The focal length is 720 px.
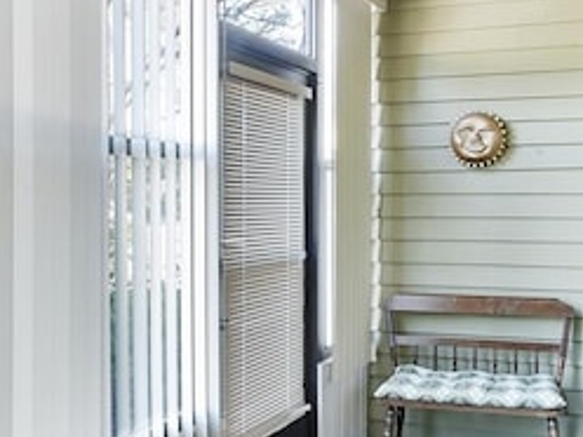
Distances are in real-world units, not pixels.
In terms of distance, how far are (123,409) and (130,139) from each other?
77 centimetres

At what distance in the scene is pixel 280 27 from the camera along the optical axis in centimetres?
332

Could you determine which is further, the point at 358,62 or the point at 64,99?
the point at 358,62

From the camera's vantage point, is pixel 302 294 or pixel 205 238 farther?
pixel 302 294

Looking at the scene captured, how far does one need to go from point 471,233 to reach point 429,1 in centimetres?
130

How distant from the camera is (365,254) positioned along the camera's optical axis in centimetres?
392

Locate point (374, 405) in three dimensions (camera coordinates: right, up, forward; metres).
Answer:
(0.49, -1.07, 4.05)

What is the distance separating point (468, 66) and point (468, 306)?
1292 millimetres

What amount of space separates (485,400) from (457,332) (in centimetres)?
63

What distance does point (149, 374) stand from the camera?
218cm

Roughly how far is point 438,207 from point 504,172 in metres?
0.40

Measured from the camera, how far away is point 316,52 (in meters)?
3.56

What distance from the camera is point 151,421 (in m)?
2.19

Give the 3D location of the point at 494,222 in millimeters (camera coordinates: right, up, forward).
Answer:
(1102, -22, 3815)

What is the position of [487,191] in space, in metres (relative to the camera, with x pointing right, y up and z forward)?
(1.07, 0.14, 3.83)

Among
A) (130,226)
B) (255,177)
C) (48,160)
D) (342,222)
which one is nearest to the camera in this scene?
(48,160)

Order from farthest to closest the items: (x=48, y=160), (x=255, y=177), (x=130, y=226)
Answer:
1. (x=255, y=177)
2. (x=130, y=226)
3. (x=48, y=160)

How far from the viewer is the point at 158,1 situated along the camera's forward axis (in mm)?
2238

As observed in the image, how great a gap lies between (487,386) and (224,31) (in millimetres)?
2050

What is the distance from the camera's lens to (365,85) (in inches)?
155

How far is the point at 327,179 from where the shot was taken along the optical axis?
3.58 meters

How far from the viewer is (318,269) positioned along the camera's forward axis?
356 cm

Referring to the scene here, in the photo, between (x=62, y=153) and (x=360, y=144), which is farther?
(x=360, y=144)
